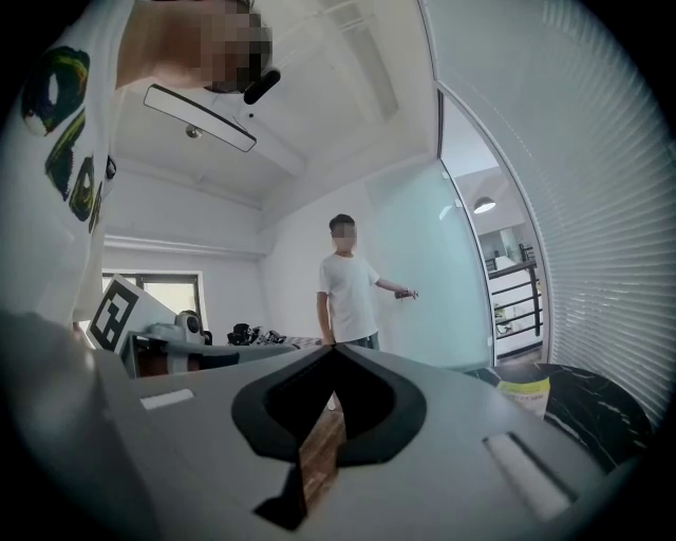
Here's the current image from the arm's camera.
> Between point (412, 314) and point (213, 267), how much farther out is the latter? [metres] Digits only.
0.62
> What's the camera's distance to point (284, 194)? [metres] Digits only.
2.53
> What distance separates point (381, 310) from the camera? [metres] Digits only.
1.65
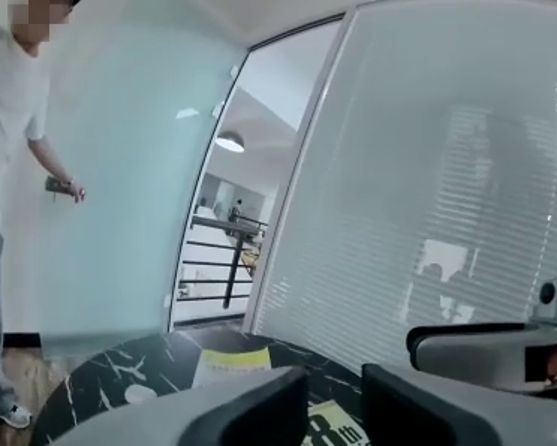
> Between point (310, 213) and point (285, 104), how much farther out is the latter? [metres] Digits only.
1.28
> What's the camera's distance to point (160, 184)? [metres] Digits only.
1.48
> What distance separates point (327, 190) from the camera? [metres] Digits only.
0.84
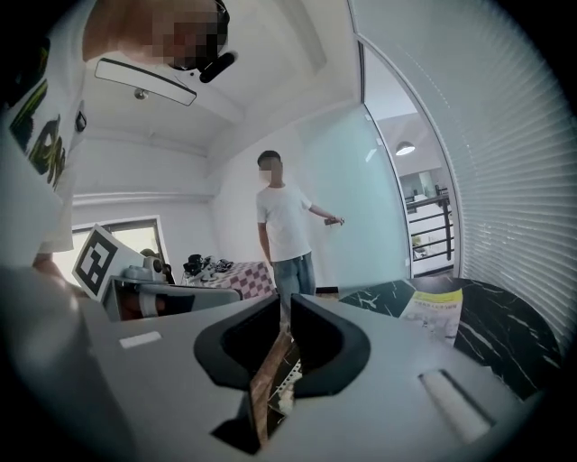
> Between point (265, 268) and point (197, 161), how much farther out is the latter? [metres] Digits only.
0.93
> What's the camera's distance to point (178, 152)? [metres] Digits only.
2.06
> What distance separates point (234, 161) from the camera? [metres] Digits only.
2.16
